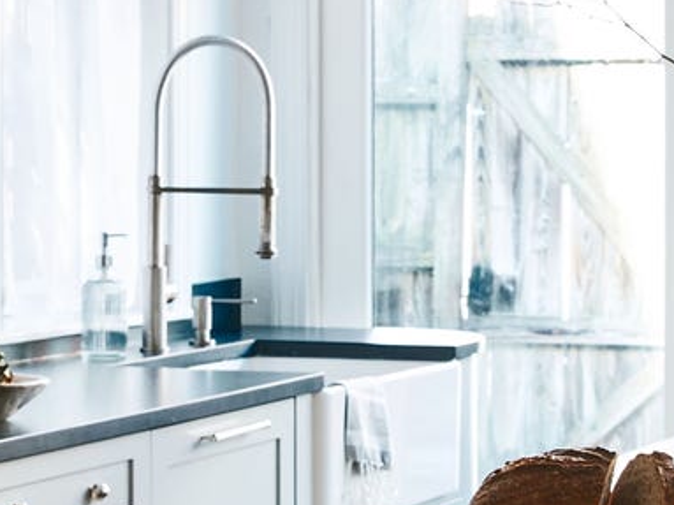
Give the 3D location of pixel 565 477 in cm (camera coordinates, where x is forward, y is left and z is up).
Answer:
(210, -22, -22)

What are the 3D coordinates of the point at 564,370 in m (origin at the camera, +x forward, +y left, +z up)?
(5.31, -0.55, -0.29)

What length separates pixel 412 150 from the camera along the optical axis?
5.37 meters

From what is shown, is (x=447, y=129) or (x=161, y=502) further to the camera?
(x=447, y=129)

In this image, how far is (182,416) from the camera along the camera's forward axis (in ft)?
11.4

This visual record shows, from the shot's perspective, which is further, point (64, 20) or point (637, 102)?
point (637, 102)

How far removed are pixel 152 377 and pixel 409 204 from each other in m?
1.60

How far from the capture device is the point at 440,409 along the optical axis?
4.68 m

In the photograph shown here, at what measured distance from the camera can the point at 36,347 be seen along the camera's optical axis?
4298mm

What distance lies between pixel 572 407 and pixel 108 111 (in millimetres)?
1443

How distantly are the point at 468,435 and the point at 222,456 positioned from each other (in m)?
1.30

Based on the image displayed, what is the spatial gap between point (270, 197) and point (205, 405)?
787 millimetres

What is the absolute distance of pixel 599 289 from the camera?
5.28m

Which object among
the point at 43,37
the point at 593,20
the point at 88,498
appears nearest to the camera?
the point at 88,498

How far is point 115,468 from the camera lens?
3312 mm

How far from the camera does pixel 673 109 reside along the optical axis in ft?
17.1

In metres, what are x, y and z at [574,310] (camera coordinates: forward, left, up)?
(5.30, -0.57, -0.14)

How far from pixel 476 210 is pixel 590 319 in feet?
1.25

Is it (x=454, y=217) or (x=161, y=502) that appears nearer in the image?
(x=161, y=502)

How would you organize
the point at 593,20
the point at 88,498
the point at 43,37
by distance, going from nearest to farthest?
the point at 88,498 < the point at 43,37 < the point at 593,20

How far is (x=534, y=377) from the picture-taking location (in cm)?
532

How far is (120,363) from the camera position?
168 inches

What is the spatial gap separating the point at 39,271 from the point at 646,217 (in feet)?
5.40
